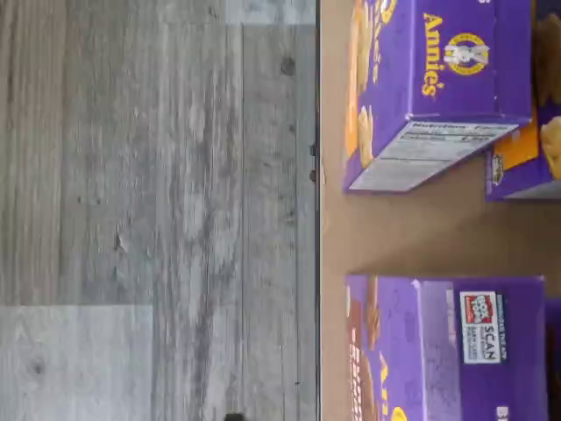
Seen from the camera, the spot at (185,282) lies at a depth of 17.9 inches.
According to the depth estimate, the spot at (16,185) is 18.2 inches from the camera.
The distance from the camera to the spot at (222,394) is 17.6 inches.
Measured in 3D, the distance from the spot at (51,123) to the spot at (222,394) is 10.9 inches.
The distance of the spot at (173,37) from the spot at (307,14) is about 4.7 inches.
